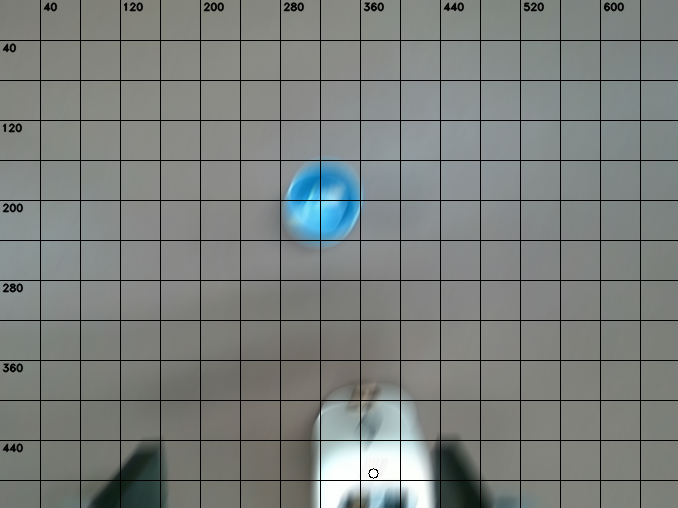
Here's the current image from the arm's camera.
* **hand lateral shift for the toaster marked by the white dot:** right: 6 centimeters
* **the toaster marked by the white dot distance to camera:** 50 centimeters
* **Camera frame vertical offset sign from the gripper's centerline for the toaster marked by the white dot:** down
